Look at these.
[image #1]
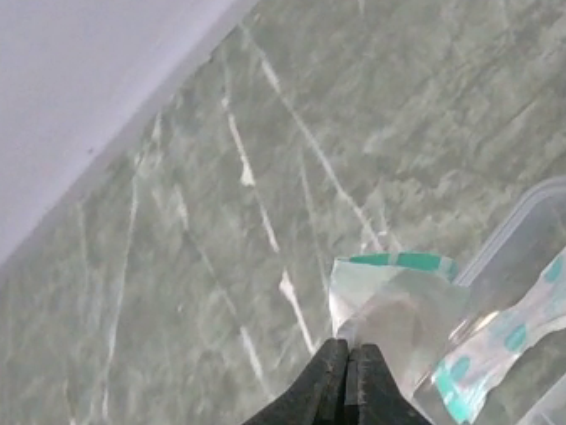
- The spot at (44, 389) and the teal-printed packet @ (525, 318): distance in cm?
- ~38.3 cm
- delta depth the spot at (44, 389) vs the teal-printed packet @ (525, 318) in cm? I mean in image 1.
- ~25.6 cm
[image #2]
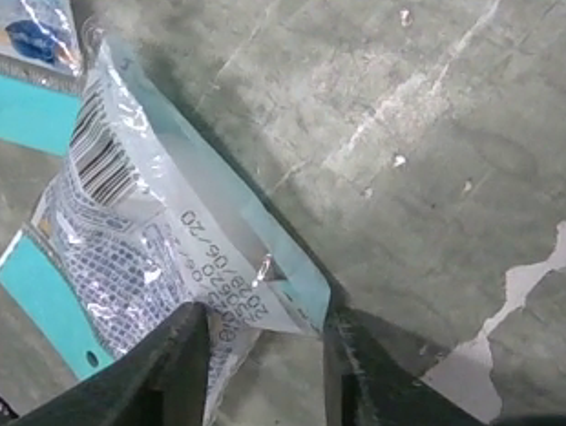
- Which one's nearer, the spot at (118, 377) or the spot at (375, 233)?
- the spot at (118, 377)
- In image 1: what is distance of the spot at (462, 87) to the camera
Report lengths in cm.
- ~29.3 cm
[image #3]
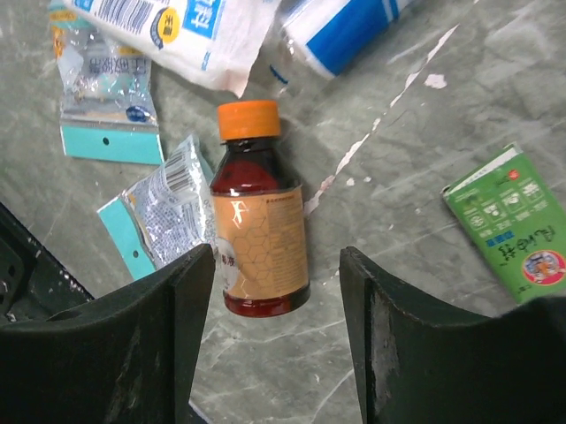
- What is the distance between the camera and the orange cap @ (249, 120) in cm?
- ~15.3 cm
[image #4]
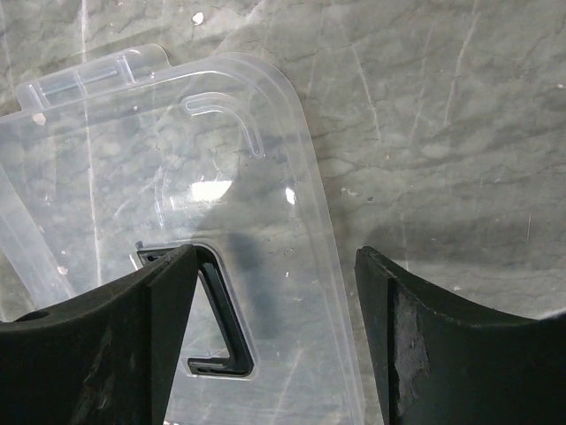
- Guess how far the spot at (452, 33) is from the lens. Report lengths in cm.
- ~11.1 cm
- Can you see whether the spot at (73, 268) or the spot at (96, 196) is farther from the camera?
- the spot at (73, 268)
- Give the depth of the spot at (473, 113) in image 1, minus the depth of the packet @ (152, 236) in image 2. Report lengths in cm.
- 14.0 cm
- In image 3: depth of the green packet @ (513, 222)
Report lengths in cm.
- ~13.7 cm
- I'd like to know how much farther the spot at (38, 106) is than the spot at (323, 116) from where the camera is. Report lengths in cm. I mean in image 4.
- ~3.0 cm
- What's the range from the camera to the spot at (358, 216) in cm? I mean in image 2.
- ~14.0 cm
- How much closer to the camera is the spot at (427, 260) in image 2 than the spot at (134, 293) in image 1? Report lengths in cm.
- 30.8 cm
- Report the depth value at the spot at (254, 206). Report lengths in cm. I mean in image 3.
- ~15.1 cm
